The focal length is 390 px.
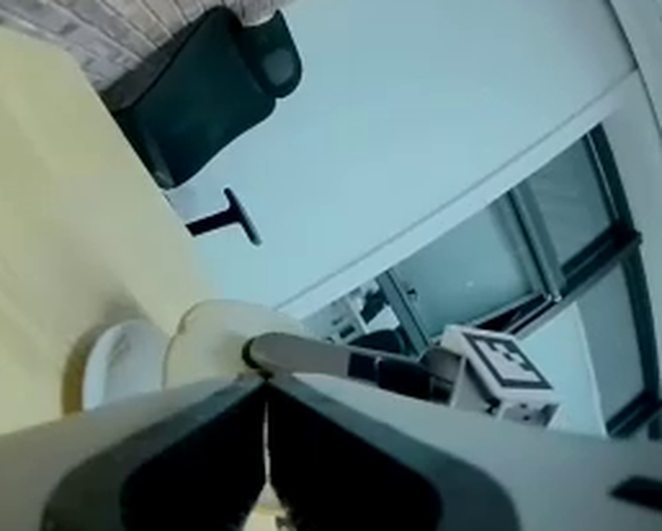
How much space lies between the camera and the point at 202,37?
36.63 inches

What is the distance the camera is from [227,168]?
1476mm

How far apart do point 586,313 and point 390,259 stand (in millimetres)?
1628

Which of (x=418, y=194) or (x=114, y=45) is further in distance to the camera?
(x=418, y=194)

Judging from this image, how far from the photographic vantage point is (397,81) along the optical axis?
1.476 metres

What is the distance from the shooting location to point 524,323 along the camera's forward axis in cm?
224.8

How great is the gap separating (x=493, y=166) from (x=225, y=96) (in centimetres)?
118.6

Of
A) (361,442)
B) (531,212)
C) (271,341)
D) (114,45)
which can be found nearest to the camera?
(361,442)

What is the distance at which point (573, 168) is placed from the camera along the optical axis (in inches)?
84.61

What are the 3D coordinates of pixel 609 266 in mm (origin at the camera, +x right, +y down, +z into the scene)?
(1724, 72, 2255)

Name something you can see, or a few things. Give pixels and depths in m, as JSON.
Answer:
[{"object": "plate", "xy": [124, 359], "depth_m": 0.231}]

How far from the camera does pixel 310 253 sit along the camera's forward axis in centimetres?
164.3

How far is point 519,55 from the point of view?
1524mm

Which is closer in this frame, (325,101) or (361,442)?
(361,442)

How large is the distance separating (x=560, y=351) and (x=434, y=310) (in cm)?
92.9

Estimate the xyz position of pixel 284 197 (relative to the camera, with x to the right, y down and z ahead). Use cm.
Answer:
(-18.5, -27.4, 155.1)

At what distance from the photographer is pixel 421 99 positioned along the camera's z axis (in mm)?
1515

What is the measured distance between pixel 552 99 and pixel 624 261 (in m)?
1.322
